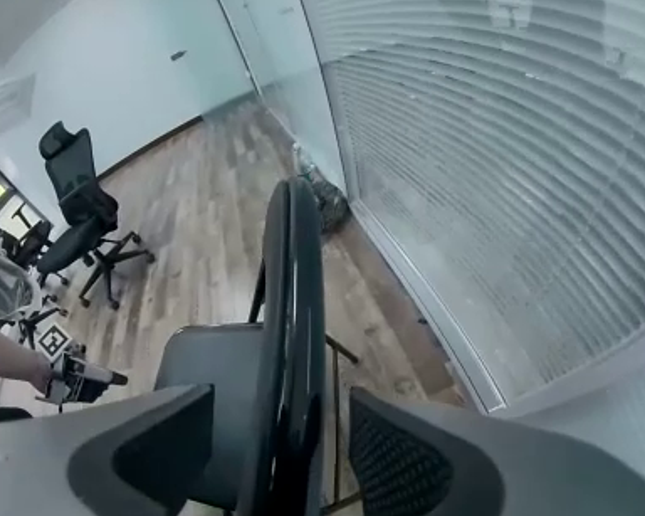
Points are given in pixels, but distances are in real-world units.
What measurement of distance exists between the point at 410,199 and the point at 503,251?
36.3 cm

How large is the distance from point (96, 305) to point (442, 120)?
2.205m

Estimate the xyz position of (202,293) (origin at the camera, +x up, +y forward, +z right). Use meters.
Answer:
(-0.189, 1.230, -0.634)

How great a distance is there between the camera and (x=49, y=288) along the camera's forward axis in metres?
1.794

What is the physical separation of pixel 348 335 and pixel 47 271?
1773 mm

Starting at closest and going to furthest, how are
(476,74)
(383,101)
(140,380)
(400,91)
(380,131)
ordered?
(476,74) → (400,91) → (383,101) → (380,131) → (140,380)

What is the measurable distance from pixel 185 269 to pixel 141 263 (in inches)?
20.28

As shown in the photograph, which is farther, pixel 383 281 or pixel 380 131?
pixel 383 281

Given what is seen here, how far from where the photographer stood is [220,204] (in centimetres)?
177.2

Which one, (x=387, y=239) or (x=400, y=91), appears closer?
(x=400, y=91)

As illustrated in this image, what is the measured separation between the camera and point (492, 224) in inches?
18.97

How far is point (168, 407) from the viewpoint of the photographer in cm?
7.0

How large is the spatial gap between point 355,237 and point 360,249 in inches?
3.25

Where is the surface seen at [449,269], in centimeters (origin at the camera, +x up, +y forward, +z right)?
(-3.4, 73.1, 38.0)

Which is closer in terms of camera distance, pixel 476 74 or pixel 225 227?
pixel 476 74

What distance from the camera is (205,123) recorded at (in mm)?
3683

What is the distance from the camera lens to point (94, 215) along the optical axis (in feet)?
4.077

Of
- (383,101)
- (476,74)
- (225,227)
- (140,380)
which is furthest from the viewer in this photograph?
(225,227)

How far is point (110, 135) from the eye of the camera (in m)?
3.175

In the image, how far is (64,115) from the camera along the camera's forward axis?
2540 mm

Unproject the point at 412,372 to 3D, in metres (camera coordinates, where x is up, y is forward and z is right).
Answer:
(-0.378, 0.796, 0.309)

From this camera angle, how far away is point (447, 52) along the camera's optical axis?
36.4 centimetres

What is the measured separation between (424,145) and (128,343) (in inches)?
63.41
